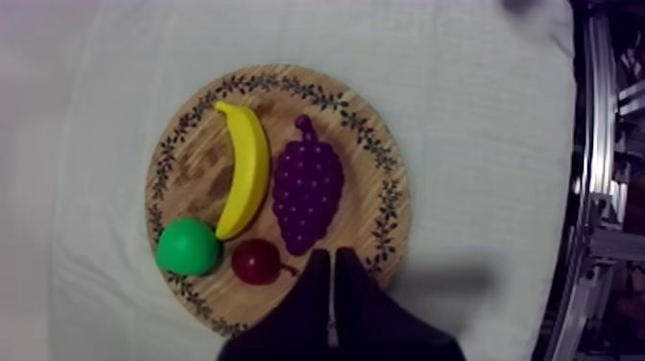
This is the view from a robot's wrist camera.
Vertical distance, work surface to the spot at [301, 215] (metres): 0.044
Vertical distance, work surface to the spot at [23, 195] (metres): 0.063
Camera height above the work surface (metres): 0.387
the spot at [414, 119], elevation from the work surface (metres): 0.000
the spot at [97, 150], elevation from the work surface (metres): 0.000
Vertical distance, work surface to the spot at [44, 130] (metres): 0.040
